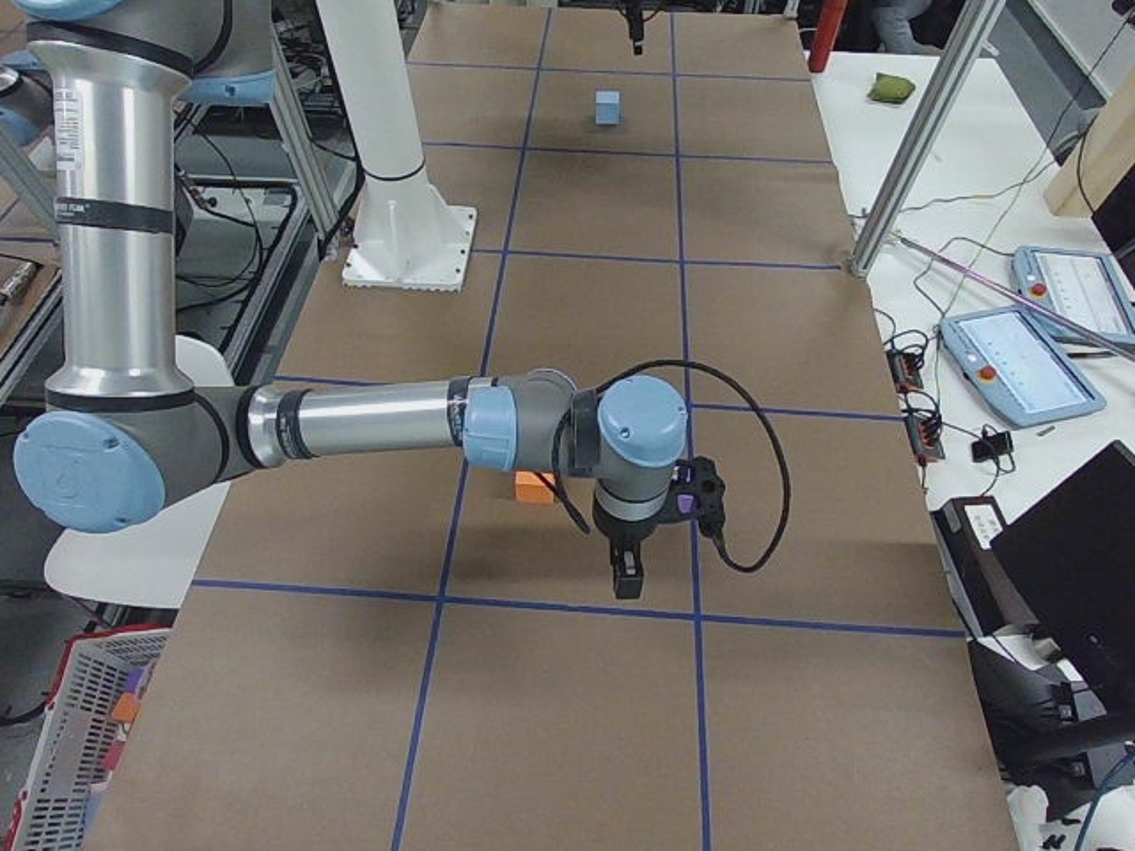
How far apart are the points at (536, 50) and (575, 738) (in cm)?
191.7
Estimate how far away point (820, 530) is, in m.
1.090
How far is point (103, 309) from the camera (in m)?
0.562
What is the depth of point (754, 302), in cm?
139.7
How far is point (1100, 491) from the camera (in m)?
0.805
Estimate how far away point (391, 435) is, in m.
0.705
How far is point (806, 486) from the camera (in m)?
1.139
